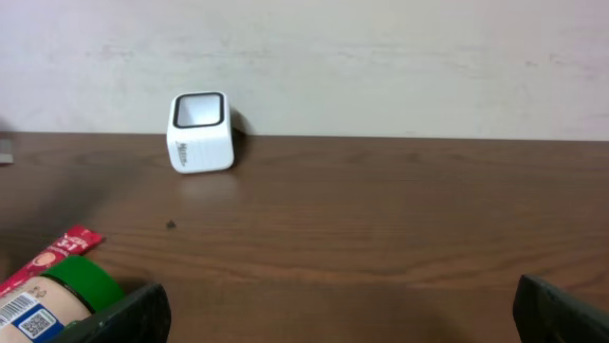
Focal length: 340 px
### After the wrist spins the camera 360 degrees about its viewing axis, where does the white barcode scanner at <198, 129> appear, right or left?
left

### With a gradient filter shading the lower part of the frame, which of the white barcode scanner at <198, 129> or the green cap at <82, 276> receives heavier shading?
the green cap

